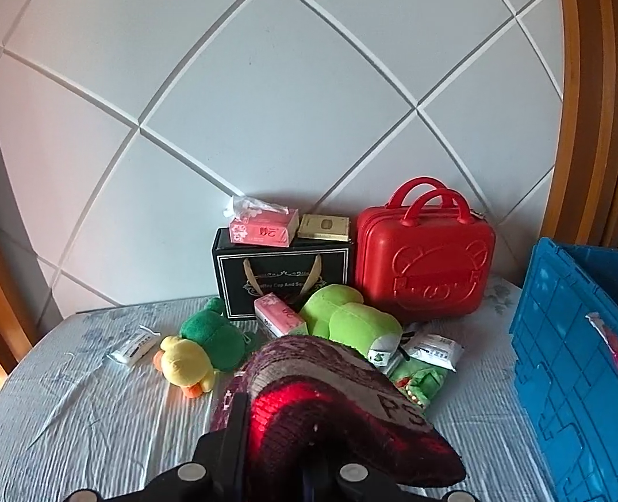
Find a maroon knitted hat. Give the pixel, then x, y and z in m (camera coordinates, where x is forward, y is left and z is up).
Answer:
[316, 432], at (0.085, -0.003, -0.048)

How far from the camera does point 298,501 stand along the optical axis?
0.074 m

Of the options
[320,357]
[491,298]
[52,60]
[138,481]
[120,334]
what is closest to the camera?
[320,357]

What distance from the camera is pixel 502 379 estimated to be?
0.604m

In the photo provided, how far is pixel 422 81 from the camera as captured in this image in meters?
0.711

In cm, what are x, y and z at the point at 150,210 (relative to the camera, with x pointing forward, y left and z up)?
(73.6, 34.9, 10.2)

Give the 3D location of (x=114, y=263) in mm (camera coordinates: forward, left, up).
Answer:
(772, 473, -15)

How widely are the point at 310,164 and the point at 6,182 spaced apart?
2.391ft

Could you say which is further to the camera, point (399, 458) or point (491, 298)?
point (491, 298)

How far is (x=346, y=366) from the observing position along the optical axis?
14.3 centimetres

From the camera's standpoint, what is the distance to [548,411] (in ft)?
1.326

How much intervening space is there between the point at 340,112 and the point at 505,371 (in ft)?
2.083

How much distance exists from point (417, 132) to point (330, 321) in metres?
0.480

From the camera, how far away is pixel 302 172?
0.768 meters

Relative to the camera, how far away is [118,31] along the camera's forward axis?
54.2 centimetres

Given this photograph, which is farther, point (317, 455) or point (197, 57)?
point (197, 57)

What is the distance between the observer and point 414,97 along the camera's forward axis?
727mm

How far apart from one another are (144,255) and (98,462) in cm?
48.8
